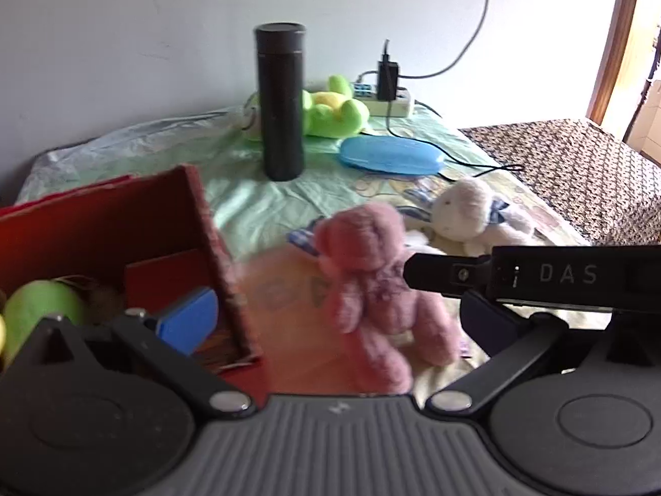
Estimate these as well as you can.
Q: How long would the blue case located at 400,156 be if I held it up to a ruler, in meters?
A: 0.156 m
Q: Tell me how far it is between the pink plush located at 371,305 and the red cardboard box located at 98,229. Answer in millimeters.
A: 241 mm
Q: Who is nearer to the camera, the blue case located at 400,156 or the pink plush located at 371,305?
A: The pink plush
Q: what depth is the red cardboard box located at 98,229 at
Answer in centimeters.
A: 27.8 cm
